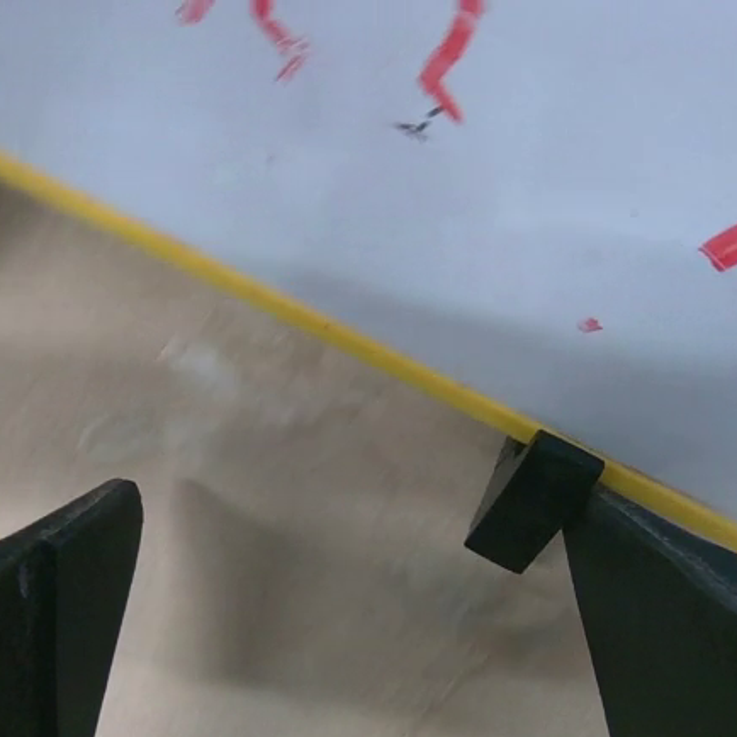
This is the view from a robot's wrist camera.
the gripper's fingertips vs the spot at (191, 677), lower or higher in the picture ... higher
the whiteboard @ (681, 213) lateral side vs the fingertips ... right
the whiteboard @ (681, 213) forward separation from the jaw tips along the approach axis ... 4cm
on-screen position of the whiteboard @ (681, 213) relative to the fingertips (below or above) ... above
